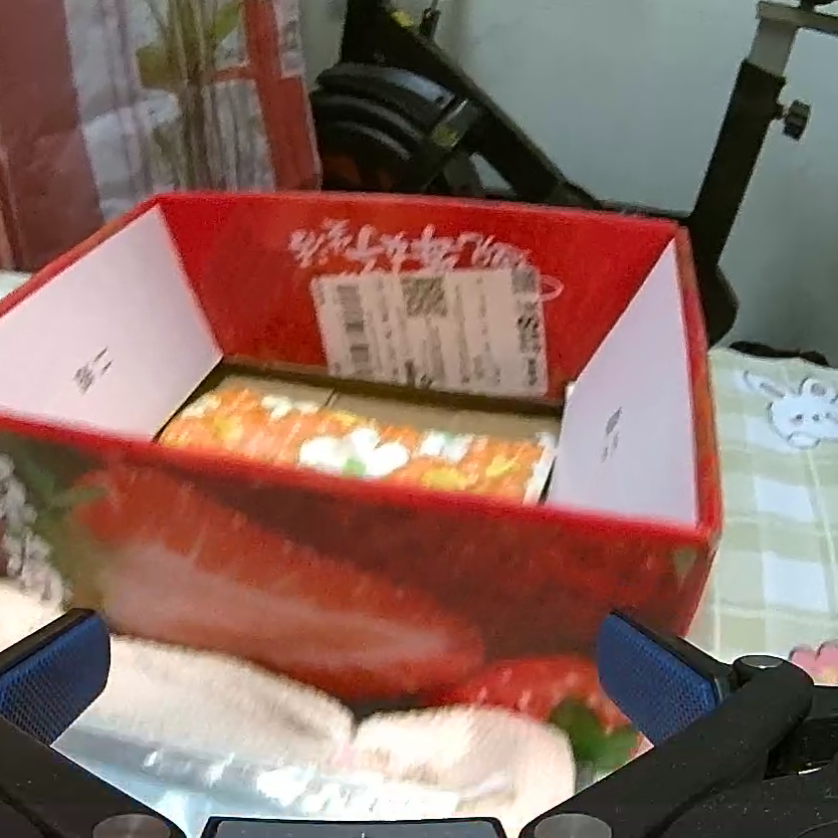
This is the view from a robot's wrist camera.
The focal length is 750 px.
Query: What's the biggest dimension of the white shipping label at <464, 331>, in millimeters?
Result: 132 mm
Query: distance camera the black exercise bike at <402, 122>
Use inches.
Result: 42.4 in
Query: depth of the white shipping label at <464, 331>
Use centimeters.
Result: 41.5 cm
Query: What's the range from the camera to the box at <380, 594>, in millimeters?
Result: 226 mm
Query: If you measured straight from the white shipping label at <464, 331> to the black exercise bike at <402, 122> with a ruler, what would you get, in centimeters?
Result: 78.5 cm
